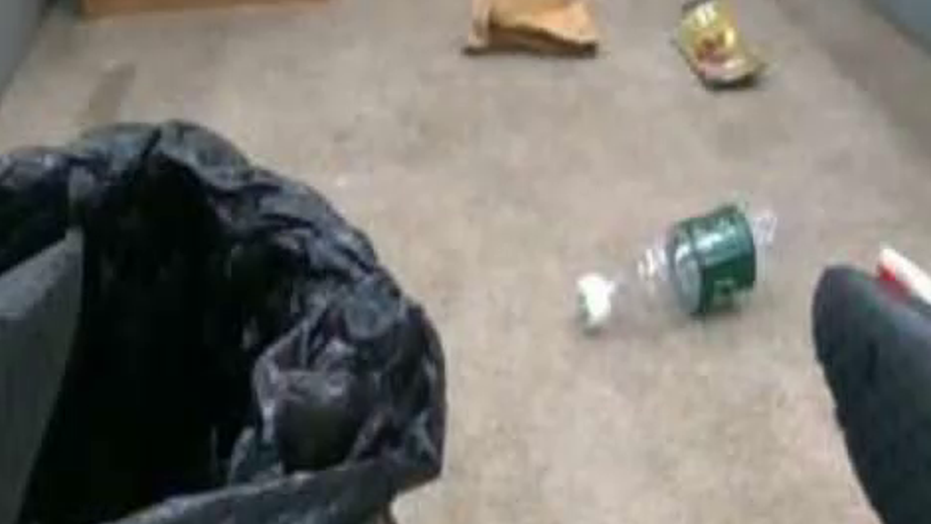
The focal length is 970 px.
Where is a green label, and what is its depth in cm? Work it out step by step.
Location: (712, 250)
Endpoints: (672, 274), (753, 247)
Span in pixels = √((753 - 672)² + (274 - 247)²) = 85 px
Actual span ≈ 7.0 cm
Depth = focal length × actual span / span in pixels = 970 × 7.0 / 85 = 79.9 cm
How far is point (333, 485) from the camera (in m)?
0.268
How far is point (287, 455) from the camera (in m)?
0.276
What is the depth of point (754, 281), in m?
0.840
